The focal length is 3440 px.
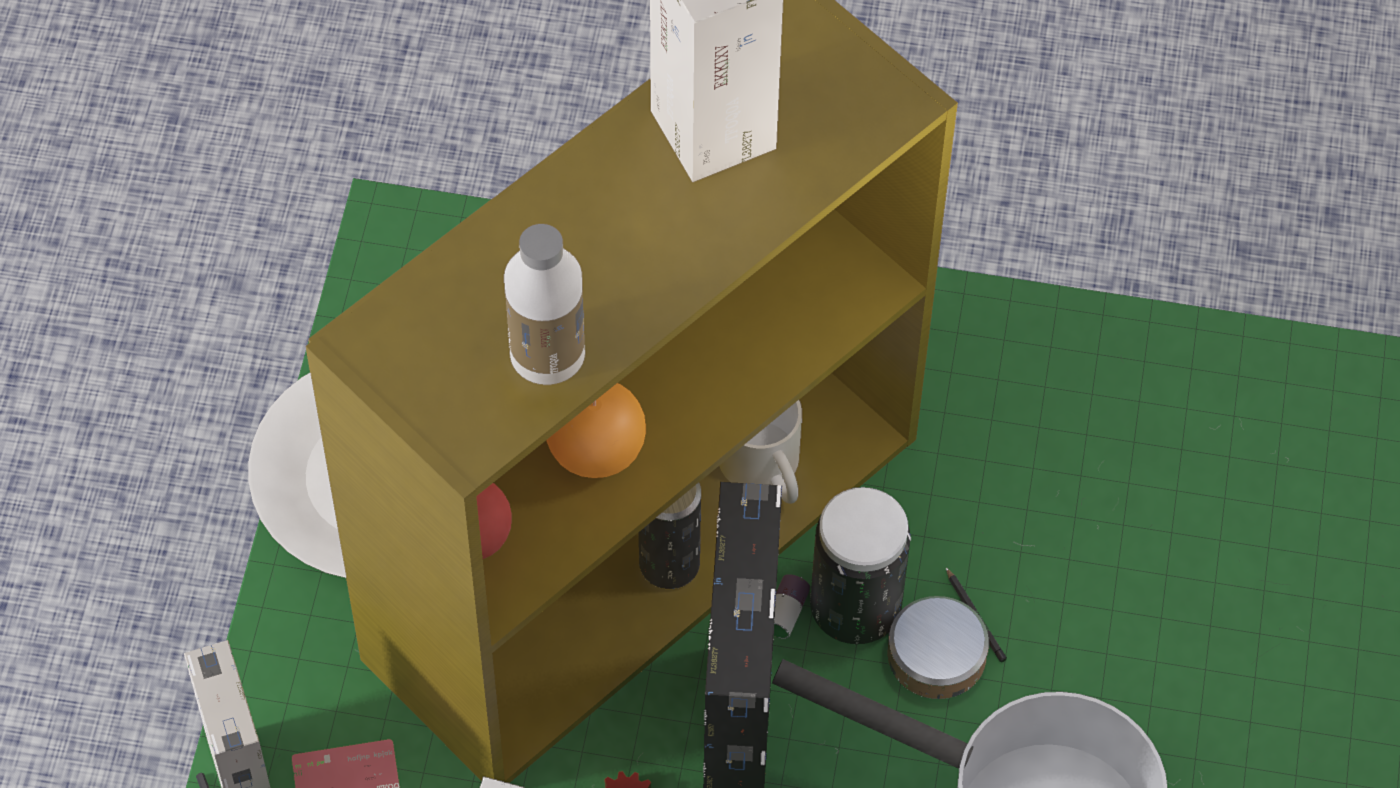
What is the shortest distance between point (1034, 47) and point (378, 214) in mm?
1130

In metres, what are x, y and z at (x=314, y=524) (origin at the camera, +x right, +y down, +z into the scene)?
(-0.338, 0.114, 3.016)

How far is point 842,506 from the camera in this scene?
2.869 meters

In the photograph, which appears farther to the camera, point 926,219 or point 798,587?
point 798,587

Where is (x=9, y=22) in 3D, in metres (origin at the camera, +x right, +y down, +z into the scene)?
(-0.814, -0.438, 4.060)

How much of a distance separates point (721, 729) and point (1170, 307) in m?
0.714

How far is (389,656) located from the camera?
2878 mm

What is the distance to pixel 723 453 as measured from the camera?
276.1 cm

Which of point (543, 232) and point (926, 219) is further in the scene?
point (926, 219)

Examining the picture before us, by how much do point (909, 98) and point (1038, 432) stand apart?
1.765ft

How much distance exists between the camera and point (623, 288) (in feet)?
8.333

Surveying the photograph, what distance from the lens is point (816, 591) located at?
293.0 centimetres

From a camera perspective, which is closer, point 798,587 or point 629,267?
point 629,267

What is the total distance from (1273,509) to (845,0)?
4.055 feet

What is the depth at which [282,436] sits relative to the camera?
10.020 ft

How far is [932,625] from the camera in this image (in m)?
2.940

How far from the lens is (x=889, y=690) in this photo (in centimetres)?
294.7

